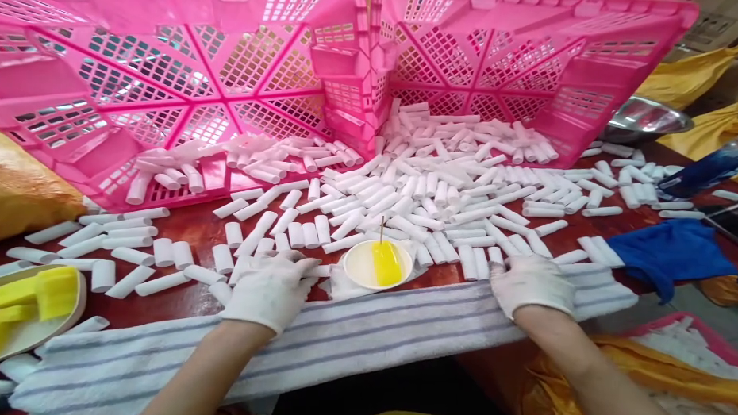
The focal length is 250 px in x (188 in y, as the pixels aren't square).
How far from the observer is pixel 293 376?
0.875ft

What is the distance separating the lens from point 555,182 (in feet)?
1.75

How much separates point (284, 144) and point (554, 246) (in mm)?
601

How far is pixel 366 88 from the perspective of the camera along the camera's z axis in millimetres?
430

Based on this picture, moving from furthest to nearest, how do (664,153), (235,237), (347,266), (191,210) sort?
(664,153) → (191,210) → (235,237) → (347,266)

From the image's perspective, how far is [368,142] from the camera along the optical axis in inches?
20.07

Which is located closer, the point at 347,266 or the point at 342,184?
the point at 347,266

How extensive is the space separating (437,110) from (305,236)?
0.53 metres

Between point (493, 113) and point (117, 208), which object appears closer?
point (117, 208)

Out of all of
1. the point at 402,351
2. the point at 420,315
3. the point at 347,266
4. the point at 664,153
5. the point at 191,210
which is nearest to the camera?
the point at 402,351

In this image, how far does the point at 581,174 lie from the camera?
1.847 feet

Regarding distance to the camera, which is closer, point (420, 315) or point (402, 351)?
point (402, 351)

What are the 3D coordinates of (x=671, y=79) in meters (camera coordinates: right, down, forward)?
(1.248, -0.702, 1.014)

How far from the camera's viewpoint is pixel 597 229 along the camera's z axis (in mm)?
460

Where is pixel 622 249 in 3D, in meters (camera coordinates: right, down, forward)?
(0.434, 0.095, 0.404)

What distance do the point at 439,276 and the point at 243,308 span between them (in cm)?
26.4

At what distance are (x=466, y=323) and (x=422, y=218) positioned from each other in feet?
0.70

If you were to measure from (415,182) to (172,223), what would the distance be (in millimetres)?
449

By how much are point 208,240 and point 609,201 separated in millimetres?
798

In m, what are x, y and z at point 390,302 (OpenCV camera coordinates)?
(0.030, 0.172, 0.328)

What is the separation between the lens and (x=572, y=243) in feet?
1.42

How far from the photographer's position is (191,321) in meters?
0.32

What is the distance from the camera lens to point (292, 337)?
0.987 feet
